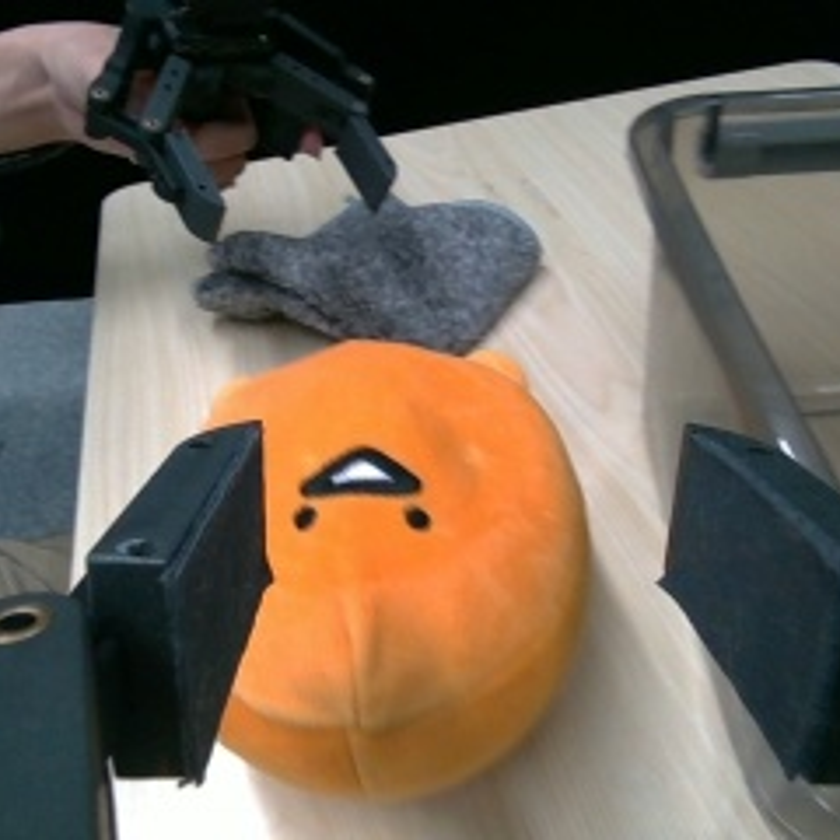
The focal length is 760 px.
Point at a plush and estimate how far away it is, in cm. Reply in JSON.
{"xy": [428, 544], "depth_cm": 17.3}
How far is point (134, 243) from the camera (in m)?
0.502
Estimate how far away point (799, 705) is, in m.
0.074
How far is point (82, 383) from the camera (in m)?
1.506
